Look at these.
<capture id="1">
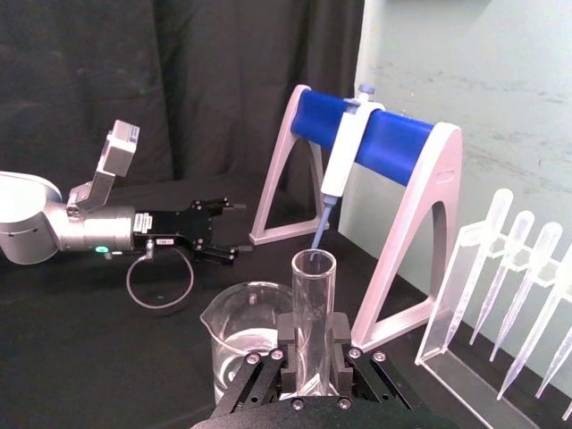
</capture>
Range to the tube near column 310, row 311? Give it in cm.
13.7 cm
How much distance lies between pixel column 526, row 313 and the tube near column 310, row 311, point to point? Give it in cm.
74.6 cm
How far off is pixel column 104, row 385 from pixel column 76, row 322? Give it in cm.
11.3 cm
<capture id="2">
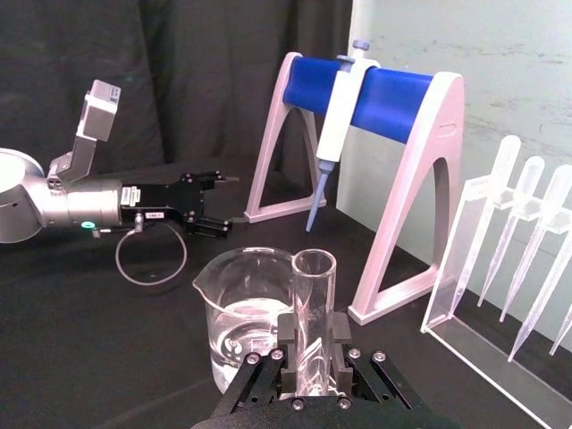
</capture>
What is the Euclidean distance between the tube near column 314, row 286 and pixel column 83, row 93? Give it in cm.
75.3 cm
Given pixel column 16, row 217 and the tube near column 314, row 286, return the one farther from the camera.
pixel column 16, row 217
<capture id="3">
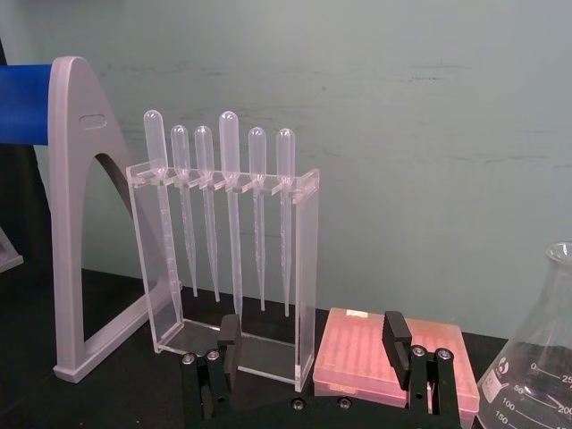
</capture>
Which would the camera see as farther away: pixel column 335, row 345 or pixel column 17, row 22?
pixel column 17, row 22
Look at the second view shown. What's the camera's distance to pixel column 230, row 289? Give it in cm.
33.9 cm
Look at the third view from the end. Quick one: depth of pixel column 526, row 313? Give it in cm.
69.4 cm
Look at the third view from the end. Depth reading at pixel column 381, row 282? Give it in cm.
39.8 cm
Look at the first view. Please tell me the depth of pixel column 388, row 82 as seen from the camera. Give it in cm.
87.4 cm
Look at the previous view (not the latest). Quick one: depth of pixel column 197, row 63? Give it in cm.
79.0 cm
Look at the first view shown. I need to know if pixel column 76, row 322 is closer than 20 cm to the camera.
nope
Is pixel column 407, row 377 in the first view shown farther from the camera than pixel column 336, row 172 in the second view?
nope
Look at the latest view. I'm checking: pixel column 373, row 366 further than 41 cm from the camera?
nope
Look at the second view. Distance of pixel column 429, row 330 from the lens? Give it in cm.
40.2 cm
